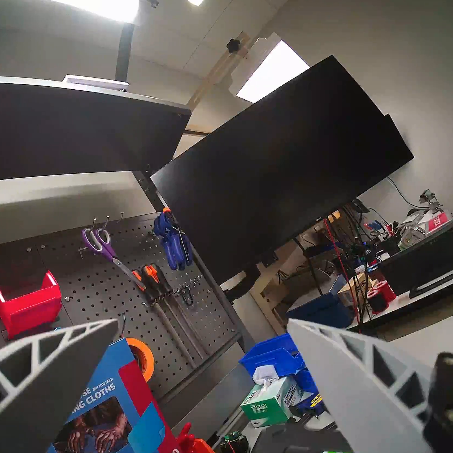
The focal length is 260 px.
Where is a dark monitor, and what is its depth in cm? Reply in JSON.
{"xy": [280, 177], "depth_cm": 66.2}
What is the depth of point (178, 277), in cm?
85.3
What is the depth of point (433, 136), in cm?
163.9
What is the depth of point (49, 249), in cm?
64.7
